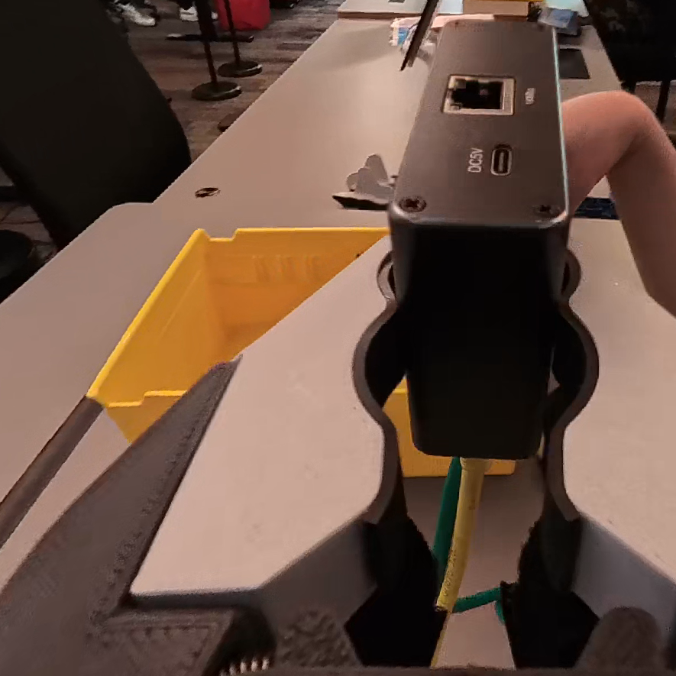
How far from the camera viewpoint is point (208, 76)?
3.756 meters

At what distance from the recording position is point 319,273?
597 mm

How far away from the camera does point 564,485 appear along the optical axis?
0.233ft

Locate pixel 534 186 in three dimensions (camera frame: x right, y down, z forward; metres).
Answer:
(0.032, -0.024, 0.092)

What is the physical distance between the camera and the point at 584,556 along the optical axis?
6.8cm

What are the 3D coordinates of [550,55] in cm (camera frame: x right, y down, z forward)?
(4.5, -5.9, 11.6)

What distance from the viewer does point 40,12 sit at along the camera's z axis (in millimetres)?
1034

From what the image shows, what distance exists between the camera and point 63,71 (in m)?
1.041

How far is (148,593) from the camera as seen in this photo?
0.238 ft

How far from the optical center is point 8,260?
2110 millimetres

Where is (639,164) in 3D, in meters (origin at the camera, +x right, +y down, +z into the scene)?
(0.206, -0.119, 0.373)

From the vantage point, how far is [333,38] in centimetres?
163.3
